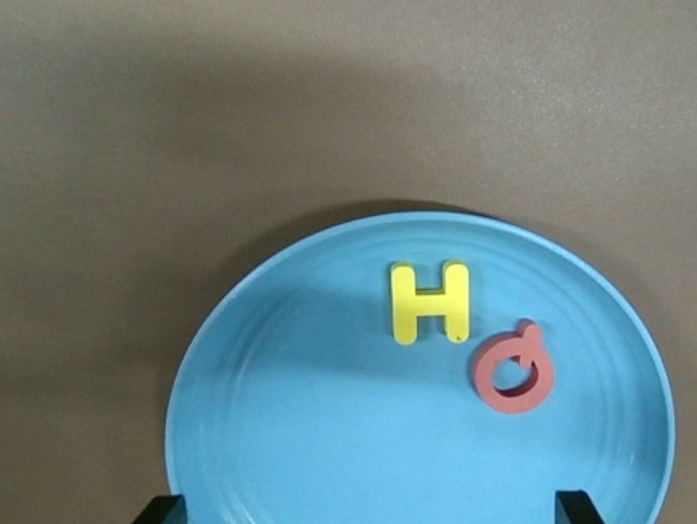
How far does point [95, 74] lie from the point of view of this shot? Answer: 23.5 centimeters
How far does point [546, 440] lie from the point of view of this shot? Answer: 25.4 centimeters
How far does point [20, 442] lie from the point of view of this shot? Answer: 27.3 centimeters
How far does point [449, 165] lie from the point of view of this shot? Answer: 23.4 centimeters
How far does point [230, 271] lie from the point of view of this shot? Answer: 24.9 centimeters
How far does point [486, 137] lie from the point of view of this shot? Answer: 23.0 centimeters
